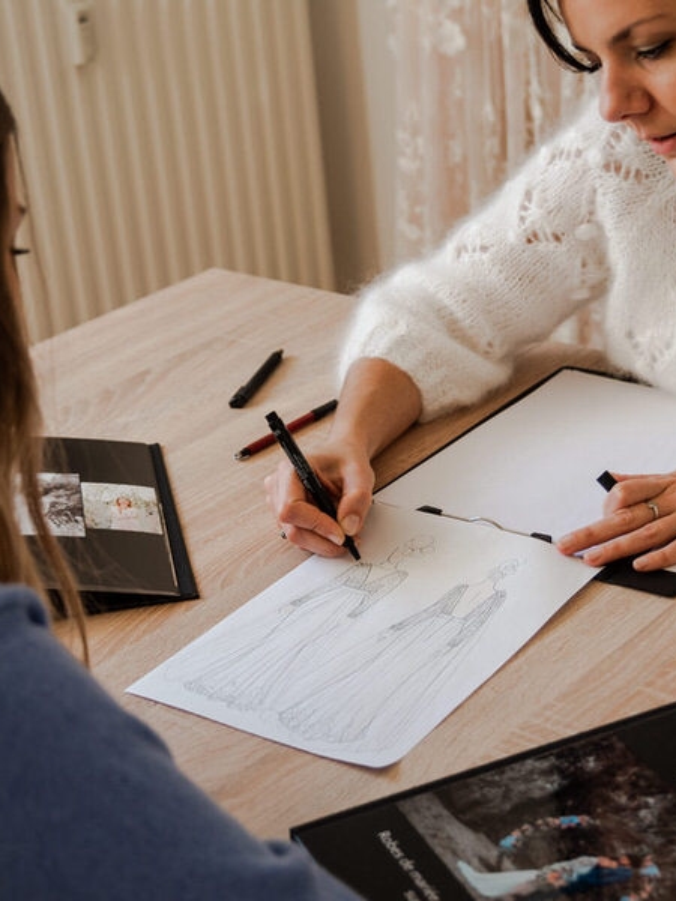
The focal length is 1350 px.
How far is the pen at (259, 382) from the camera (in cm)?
151.3
